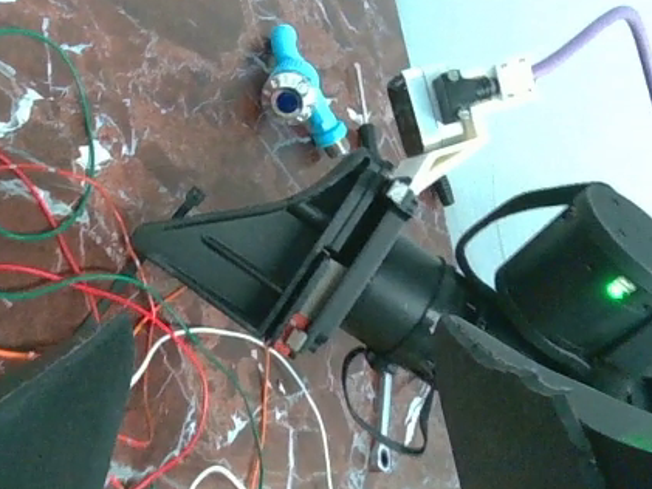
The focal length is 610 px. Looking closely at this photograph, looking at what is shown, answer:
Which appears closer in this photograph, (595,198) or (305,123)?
(595,198)

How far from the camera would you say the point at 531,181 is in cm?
75.6

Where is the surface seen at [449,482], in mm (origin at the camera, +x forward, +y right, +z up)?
(555, 112, -216)

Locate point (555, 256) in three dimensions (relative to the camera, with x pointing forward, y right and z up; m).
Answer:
(0.258, 0.095, -0.005)

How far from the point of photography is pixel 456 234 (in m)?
0.80

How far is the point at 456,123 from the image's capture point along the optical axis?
0.956 ft

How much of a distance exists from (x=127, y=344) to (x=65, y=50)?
20.3cm

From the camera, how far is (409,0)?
84.8cm

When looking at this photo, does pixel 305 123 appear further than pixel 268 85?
Yes

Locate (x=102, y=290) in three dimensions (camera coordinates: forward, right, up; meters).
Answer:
(0.271, -0.102, -0.021)

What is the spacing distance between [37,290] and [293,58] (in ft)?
0.90

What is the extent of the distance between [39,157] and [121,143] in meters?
0.05

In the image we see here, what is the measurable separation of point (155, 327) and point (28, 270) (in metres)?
0.07

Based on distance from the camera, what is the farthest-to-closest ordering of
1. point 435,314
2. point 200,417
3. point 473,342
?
1. point 200,417
2. point 435,314
3. point 473,342

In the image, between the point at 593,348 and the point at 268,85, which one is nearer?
the point at 593,348

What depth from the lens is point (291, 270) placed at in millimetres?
286

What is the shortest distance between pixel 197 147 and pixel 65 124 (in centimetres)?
9.3

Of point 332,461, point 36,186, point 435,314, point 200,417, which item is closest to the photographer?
point 36,186

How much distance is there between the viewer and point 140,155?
31.3 centimetres

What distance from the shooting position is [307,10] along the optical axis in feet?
1.78

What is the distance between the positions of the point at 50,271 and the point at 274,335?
10.0 centimetres

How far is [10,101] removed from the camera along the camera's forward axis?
9.93 inches

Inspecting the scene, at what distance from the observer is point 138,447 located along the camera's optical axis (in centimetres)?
26.6
